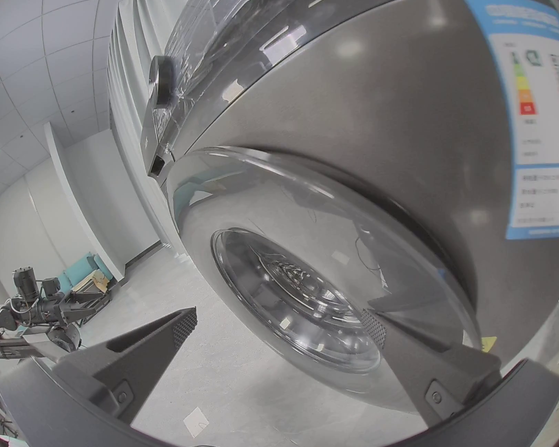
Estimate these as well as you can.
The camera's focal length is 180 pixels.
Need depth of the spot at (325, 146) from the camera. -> About 8.7 centimeters.
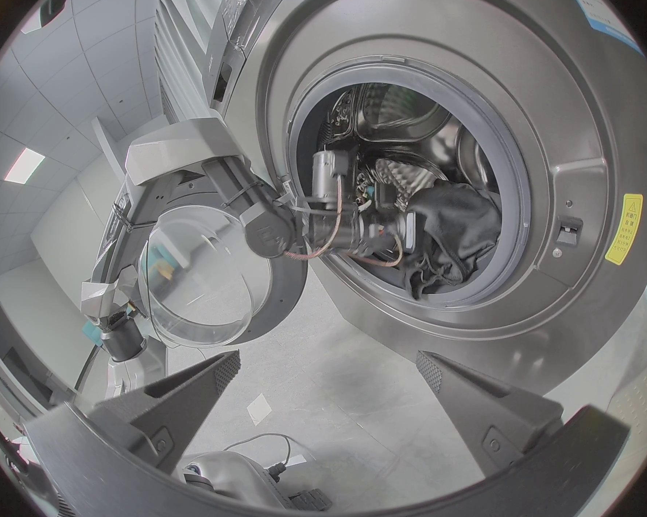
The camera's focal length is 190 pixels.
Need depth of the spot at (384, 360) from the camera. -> About 51.7 centimeters.
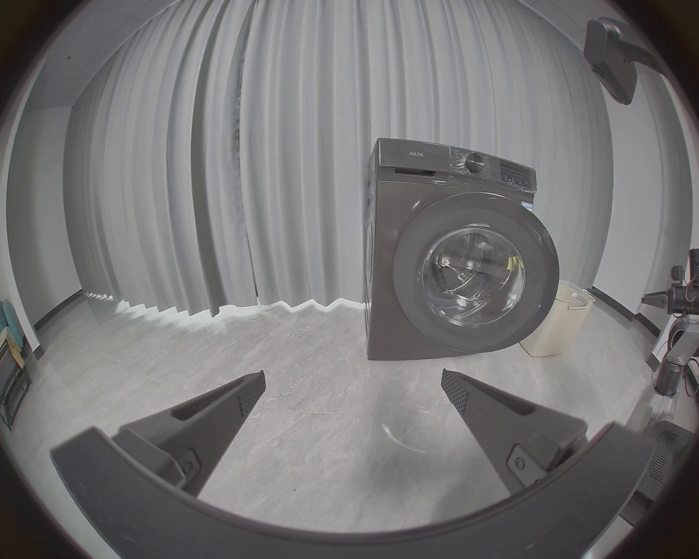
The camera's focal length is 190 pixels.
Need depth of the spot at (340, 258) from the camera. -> About 111.1 centimeters.
